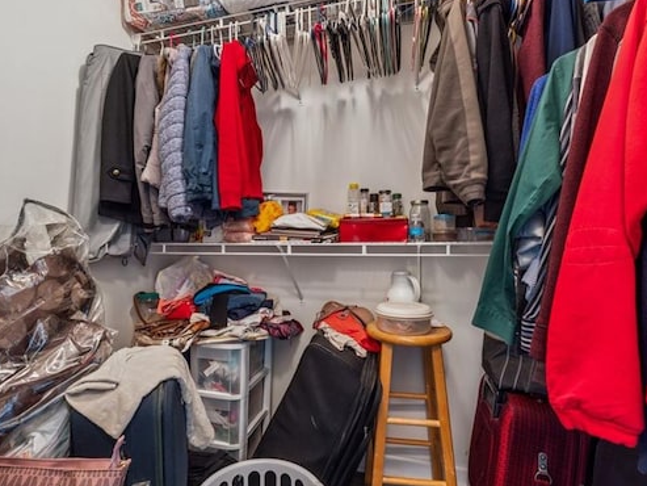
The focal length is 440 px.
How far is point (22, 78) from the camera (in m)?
1.309
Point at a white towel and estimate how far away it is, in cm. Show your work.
Pixel: (133, 386)
Endpoints: (72, 384), (201, 398)
Size in pixels = √((201 - 72)² + (398 - 384)²) = 130 px
Real size ≈ 30.6 cm
Distance = focal length · real size / size in pixels = 440 · 30.6 / 130 = 103.6 cm
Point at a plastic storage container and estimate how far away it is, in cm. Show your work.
Pixel: (234, 390)
Endpoints: (229, 343), (242, 459)
Size in pixels = √((242 - 229)² + (459 - 343)²) = 117 px
Real size ≈ 39.2 cm
Distance = focal length · real size / size in pixels = 440 · 39.2 / 117 = 147.4 cm
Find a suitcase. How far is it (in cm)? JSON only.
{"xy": [326, 415], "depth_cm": 137.9}
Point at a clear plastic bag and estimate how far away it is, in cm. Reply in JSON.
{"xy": [21, 321], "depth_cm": 101.7}
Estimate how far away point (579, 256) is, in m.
0.738
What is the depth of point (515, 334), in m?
0.974
